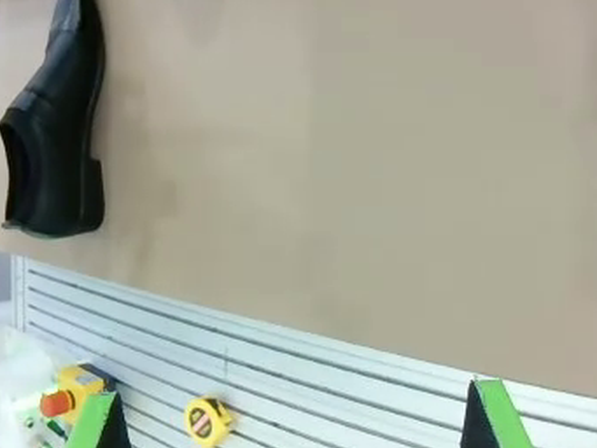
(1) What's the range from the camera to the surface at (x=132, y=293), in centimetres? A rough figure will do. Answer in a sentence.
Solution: From the viewpoint of this photo, the surface at (x=132, y=293) is 84 centimetres away.
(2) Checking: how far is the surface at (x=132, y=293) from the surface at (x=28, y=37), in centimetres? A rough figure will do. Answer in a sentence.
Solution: A straight line from the surface at (x=132, y=293) to the surface at (x=28, y=37) would be 37 centimetres long.
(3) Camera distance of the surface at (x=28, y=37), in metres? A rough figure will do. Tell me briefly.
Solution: The surface at (x=28, y=37) is at a depth of 0.72 metres.
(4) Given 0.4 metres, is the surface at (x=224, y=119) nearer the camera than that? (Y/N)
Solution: N
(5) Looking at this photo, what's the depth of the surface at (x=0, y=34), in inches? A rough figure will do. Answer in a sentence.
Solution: The distance from the camera to the surface at (x=0, y=34) is 30 inches.
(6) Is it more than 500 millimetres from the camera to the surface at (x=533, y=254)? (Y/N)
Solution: N
